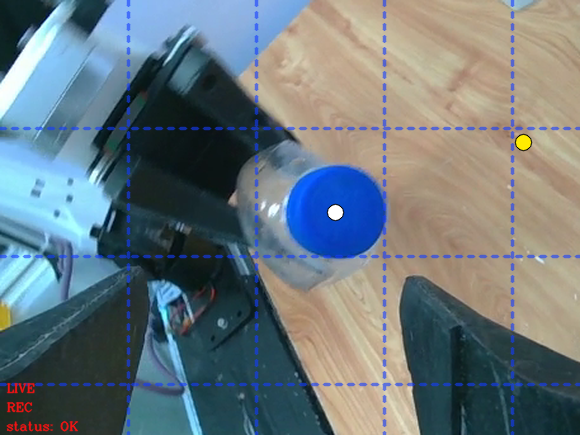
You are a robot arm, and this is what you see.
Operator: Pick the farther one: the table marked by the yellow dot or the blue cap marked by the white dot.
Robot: The table
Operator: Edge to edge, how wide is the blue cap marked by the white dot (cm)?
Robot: Around 3.1 centimeters
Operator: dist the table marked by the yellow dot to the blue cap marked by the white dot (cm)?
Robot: Around 34.4 centimeters
